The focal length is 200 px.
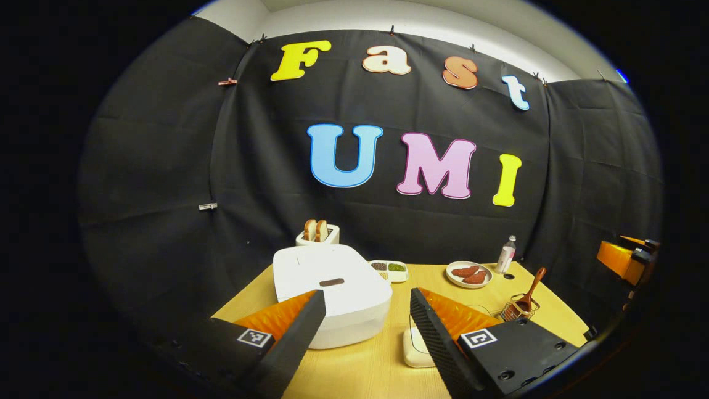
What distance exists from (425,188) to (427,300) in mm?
744

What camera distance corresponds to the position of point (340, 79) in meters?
0.771

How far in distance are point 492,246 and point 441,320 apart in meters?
0.913

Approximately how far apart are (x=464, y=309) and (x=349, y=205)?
0.754 meters

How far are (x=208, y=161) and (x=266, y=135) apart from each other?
1.088ft

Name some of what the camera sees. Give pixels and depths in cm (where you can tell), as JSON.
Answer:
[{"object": "white rice cooker", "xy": [333, 291], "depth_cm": 32.4}, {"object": "wooden table", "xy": [364, 377]}]

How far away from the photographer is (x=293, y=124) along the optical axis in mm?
819

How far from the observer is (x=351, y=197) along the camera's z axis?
0.836 meters

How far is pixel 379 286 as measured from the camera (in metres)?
0.340

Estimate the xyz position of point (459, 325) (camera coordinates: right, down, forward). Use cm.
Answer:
(5.6, 7.8, 7.4)

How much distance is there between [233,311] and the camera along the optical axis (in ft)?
1.292

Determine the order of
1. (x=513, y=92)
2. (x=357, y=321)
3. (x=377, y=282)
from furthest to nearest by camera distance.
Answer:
(x=513, y=92) > (x=377, y=282) > (x=357, y=321)

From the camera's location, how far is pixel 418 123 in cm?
76.9

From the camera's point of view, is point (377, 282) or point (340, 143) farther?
point (340, 143)

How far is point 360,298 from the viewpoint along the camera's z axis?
308 mm

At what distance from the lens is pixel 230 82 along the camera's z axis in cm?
71.2

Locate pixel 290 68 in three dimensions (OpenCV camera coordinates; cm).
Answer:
(-34.5, -77.2, 76.8)

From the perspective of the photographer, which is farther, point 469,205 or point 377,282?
point 469,205
